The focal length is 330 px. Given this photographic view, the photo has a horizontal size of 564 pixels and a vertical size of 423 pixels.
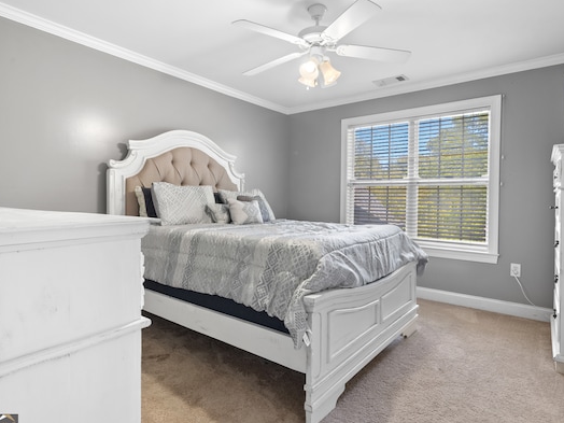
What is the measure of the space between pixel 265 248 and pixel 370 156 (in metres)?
2.57

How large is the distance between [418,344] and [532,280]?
1.42 m

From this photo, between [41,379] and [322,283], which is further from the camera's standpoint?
[322,283]

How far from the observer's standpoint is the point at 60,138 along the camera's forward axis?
2.49 meters

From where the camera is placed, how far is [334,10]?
2119 mm

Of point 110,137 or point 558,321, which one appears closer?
point 558,321

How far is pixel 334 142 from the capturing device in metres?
4.12

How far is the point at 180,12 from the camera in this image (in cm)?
220

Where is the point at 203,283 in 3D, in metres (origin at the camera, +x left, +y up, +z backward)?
(0.46, -0.42, -1.95)

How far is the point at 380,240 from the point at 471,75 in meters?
2.18

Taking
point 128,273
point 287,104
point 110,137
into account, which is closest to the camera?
point 128,273

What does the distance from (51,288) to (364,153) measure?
3679 millimetres

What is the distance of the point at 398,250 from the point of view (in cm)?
233

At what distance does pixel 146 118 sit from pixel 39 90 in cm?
81

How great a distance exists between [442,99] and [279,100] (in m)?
1.91

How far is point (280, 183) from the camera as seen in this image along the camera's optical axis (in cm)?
446

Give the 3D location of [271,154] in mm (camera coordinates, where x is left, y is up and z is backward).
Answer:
(128, 759, -4318)

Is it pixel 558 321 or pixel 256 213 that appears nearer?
pixel 558 321

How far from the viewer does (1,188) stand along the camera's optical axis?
2.24 metres

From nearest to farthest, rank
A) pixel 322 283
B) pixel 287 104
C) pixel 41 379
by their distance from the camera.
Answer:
pixel 41 379
pixel 322 283
pixel 287 104

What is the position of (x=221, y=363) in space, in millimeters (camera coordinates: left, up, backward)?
(380, -957, -2088)

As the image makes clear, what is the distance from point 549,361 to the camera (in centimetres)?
209

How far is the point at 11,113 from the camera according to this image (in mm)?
2261
